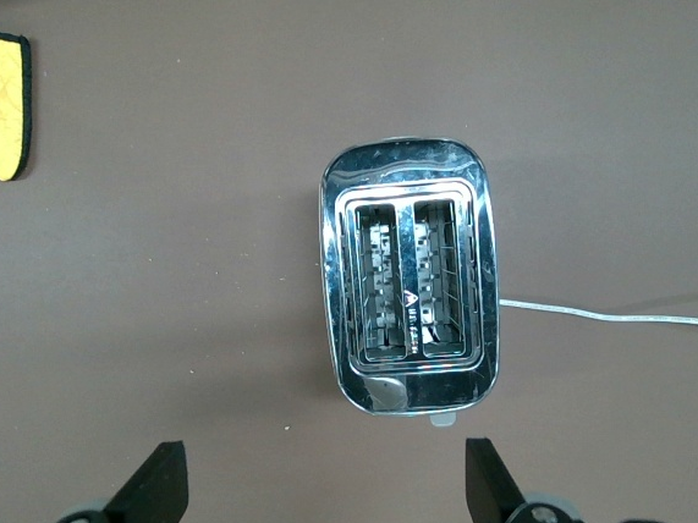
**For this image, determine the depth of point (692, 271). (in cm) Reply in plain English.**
About 57.0 centimeters from the camera.

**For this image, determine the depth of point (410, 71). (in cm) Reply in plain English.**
About 58.5 centimeters from the camera.

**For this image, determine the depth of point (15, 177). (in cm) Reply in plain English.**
About 62.1 centimeters from the camera.

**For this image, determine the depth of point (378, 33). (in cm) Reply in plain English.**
About 58.6 centimeters from the camera.

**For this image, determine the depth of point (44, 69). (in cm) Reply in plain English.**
About 61.5 centimeters from the camera.

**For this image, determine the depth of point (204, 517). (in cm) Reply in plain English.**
About 62.3 centimeters from the camera.

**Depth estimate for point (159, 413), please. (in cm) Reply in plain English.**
Maybe 62.0 centimeters.

